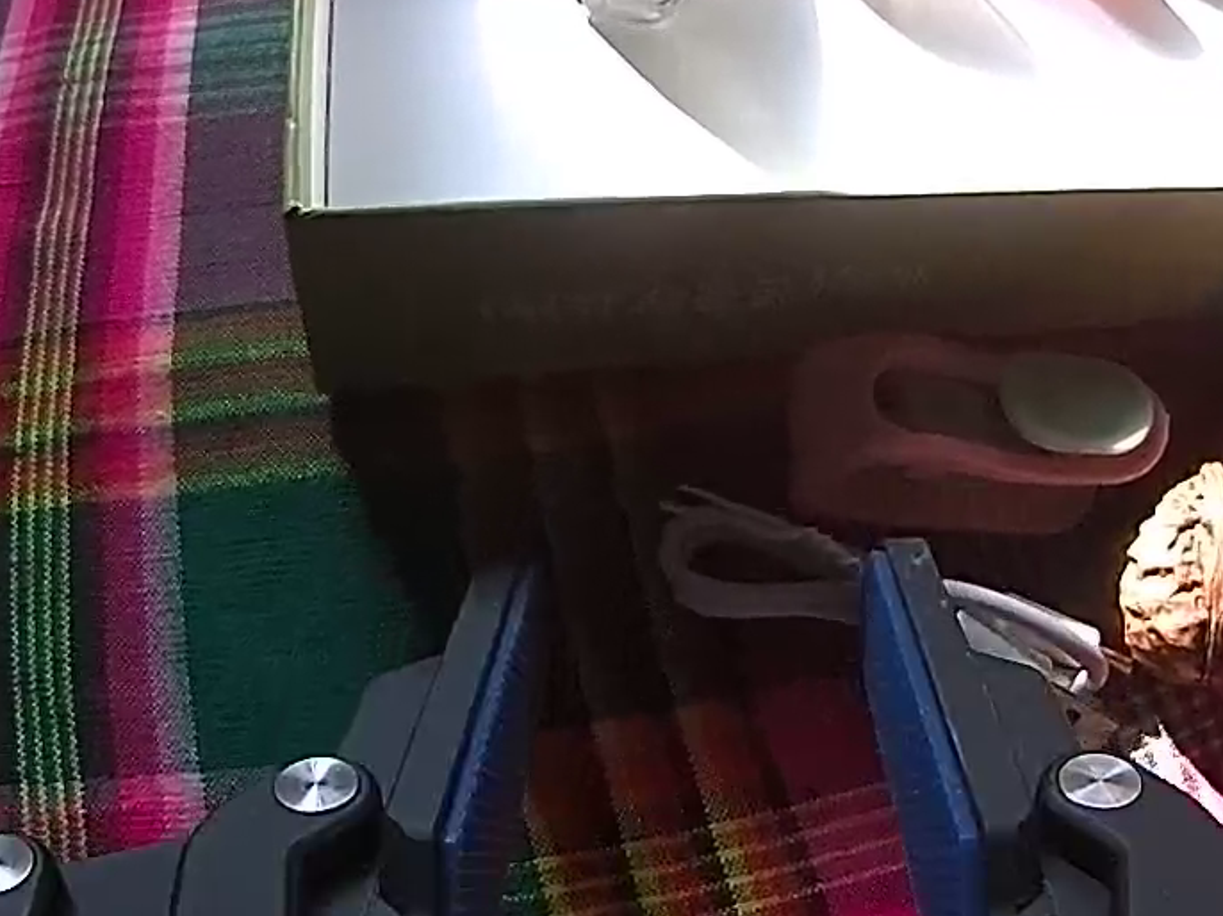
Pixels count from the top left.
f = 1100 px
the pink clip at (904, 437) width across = 24 mm
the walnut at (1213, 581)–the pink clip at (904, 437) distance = 45 mm
